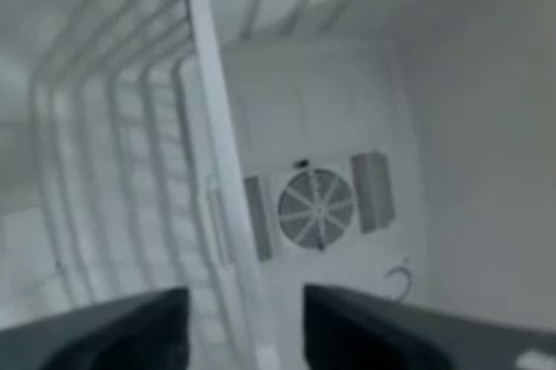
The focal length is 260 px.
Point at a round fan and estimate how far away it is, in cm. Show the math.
Location: (313, 209)
Edge pixels: (292, 242), (337, 174)
Apparent span = sqrt((337 - 292)^2 + (242 - 174)^2) = 82 px
True span: about 8.2 cm
Distance = focal length * true span / apparent span = 260 * 8.2 / 82 = 26.0 cm
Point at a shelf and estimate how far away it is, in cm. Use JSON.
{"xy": [211, 219], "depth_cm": 24.2}
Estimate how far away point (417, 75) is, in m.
0.23
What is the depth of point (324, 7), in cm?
19.0
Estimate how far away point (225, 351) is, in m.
0.23
